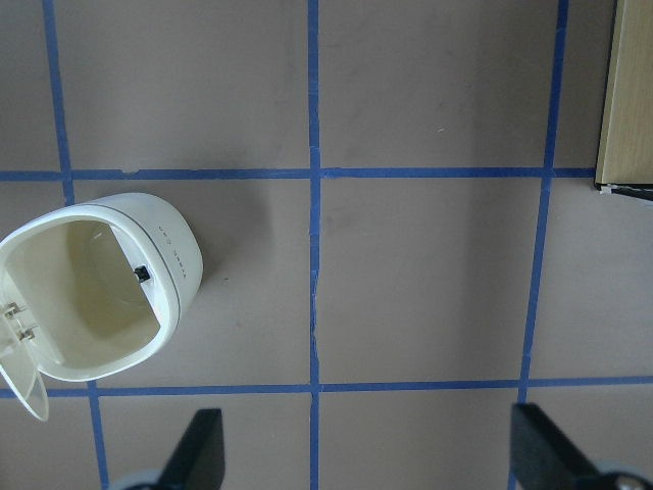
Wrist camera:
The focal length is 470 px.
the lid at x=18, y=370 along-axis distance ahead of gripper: 16.3cm
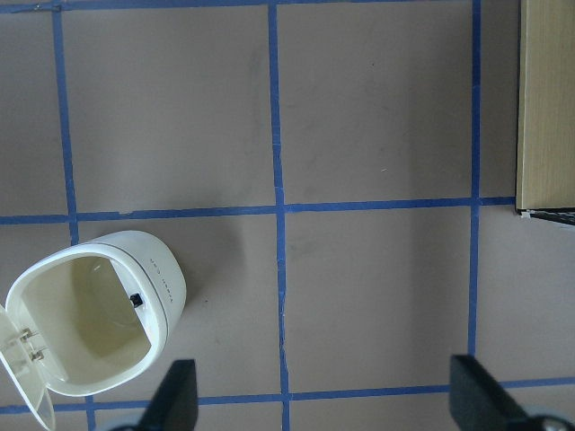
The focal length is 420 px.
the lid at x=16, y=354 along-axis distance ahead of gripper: 17.6cm
